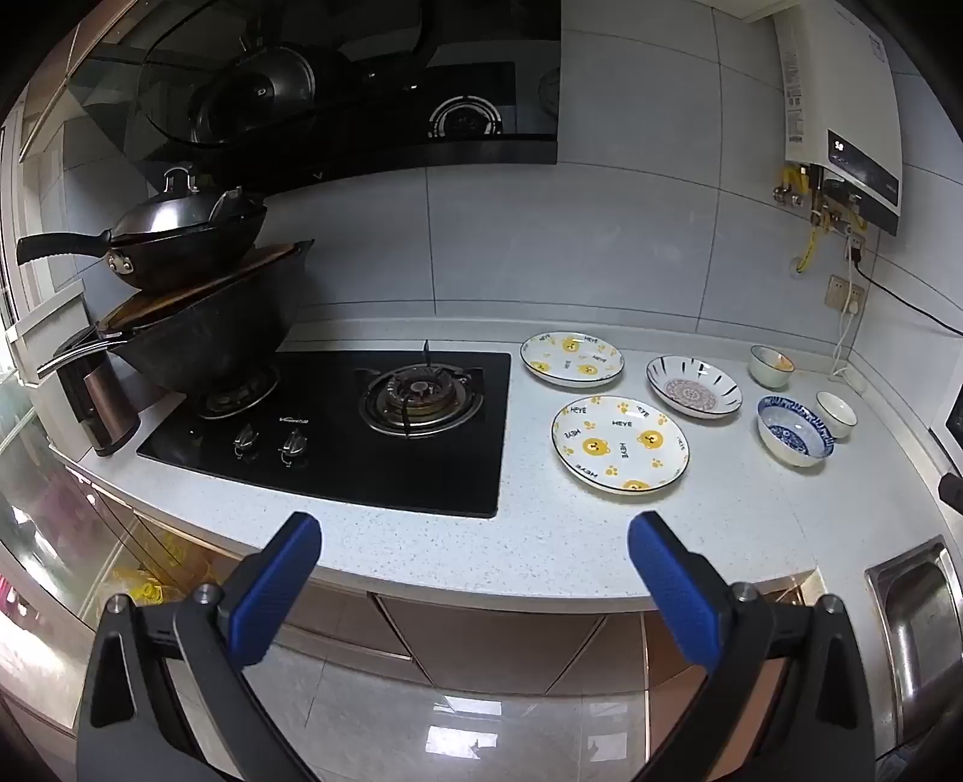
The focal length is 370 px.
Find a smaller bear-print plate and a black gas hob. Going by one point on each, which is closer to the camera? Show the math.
Smaller bear-print plate: at (572, 358), depth ≈ 72.5 cm
Black gas hob: at (337, 431), depth ≈ 56.2 cm
Comparison: 56.2 < 72.5
Closer to the camera: black gas hob
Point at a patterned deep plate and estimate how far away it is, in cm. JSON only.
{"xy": [694, 387], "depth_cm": 64.4}
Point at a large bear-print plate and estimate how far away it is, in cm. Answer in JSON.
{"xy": [620, 444], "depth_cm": 52.1}
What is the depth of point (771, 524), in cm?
36.6
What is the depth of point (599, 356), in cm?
72.2
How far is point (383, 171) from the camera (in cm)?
56.8
